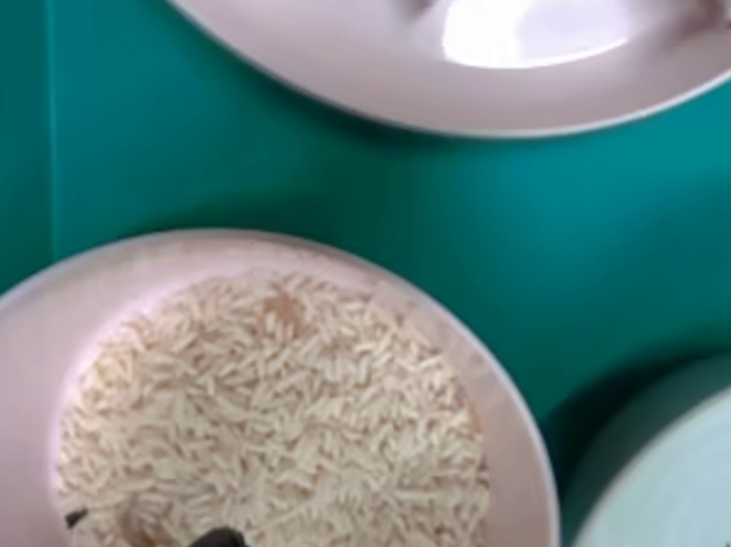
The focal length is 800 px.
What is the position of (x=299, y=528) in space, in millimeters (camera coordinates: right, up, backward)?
(-14, -58, -184)

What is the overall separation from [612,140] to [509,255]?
0.04 metres

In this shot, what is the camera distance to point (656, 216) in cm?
18.5

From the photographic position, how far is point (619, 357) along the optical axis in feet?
0.62

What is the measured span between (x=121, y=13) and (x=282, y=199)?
0.171 ft

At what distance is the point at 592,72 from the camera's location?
17.4 cm

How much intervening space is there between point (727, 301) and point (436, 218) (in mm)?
76

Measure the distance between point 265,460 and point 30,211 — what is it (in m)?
0.07

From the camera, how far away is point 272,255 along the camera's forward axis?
0.17 m

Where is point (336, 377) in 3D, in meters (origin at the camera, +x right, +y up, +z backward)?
(-0.006, -0.023, -0.181)

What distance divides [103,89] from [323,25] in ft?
0.17

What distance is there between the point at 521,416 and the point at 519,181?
6.4cm

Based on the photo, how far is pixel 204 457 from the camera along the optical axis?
0.19 metres

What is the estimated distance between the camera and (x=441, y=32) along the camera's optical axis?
177mm

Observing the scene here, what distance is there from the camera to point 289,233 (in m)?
0.19

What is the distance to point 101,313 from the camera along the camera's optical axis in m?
0.18

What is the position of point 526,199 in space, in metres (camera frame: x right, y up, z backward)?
(0.039, 0.018, -0.186)

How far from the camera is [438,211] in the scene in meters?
0.19
